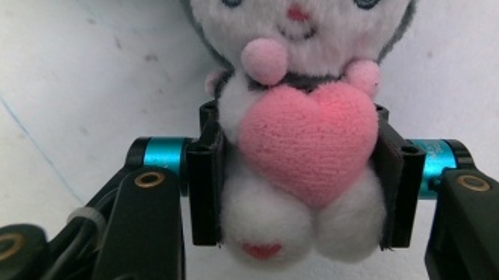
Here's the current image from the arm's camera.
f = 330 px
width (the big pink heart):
22 mm
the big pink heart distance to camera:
54 mm
